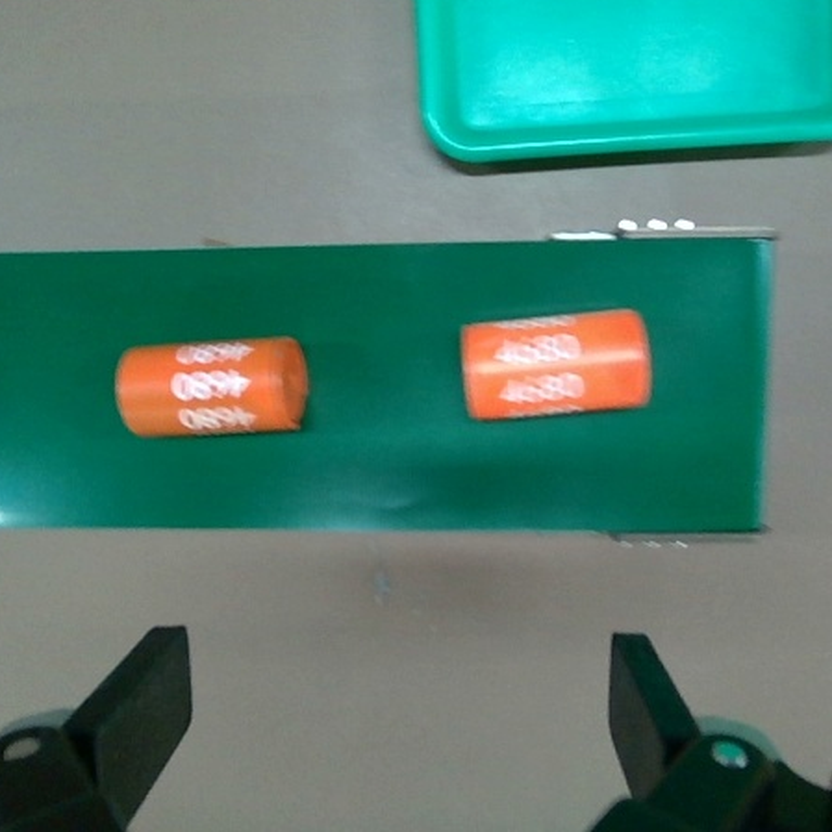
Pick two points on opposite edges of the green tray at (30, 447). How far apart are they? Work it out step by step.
Actual span ≈ 14.4 cm
Edges: (311, 246), (316, 528)
Apparent span = √((316 − 311)² + (528 − 246)²) = 282 px
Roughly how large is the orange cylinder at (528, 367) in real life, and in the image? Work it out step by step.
Actual span ≈ 8.6 cm
Edges: (463, 373), (650, 356)
Apparent span = √((650 − 463)² + (373 − 356)²) = 188 px
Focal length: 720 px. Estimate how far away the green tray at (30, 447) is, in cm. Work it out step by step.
Distance = focal length × actual span / apparent span = 720 × 14.4 / 282 = 36.8 cm
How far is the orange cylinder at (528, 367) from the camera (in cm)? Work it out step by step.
Distance = focal length × actual span / apparent span = 720 × 8.6 / 188 = 32.9 cm
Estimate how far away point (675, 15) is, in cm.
40.4
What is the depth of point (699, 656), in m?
0.449
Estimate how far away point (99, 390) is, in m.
0.372
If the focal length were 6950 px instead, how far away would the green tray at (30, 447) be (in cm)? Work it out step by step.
Distance = focal length × actual span / apparent span = 6950 × 14.4 / 282 = 354.9 cm
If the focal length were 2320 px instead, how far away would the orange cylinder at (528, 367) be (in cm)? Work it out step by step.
Distance = focal length × actual span / apparent span = 2320 × 8.6 / 188 = 106.1 cm
